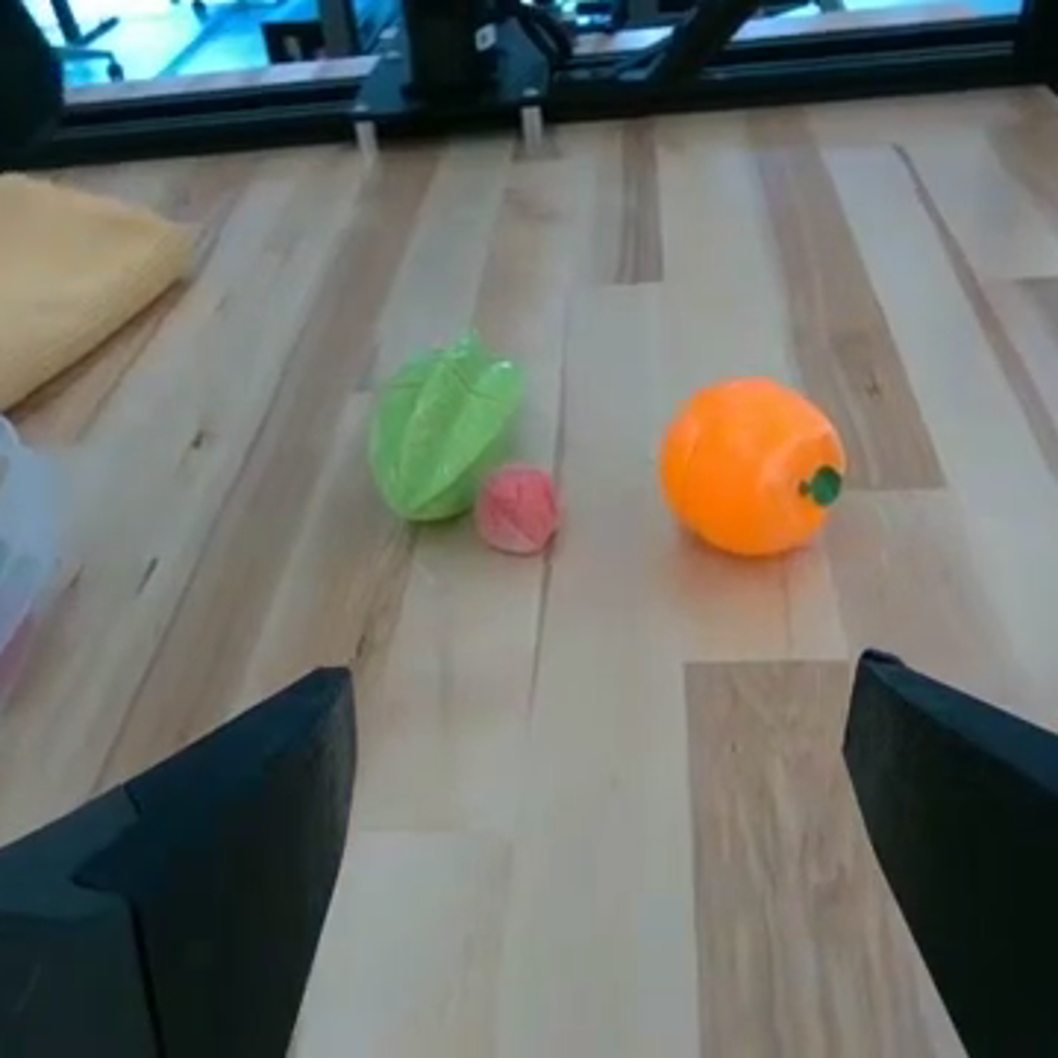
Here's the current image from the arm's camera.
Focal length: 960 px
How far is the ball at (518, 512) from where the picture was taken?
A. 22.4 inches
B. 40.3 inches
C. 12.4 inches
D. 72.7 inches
C

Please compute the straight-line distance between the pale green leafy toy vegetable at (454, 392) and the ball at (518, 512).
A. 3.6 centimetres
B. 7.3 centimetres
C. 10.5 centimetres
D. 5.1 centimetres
D

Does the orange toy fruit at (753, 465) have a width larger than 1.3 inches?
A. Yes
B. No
A

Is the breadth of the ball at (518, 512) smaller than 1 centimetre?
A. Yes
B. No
B

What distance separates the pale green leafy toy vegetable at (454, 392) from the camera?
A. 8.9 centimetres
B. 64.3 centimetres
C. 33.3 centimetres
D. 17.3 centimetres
C

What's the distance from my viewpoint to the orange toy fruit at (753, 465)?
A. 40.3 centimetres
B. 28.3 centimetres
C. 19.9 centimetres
B

